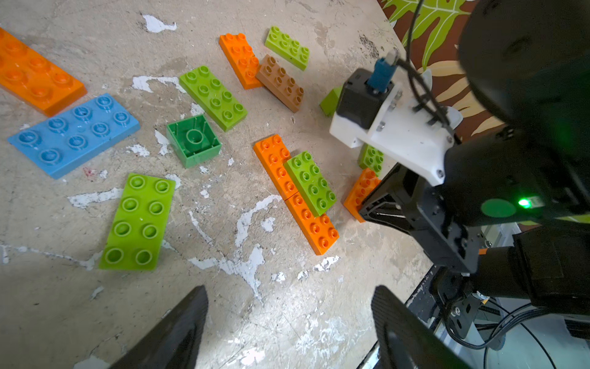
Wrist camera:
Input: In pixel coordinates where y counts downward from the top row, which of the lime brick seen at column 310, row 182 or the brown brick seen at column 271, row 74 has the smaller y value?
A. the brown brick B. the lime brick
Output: A
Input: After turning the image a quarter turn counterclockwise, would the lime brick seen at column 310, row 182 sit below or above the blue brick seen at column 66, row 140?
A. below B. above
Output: B
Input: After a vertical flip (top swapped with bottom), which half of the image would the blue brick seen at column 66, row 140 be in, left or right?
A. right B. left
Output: B
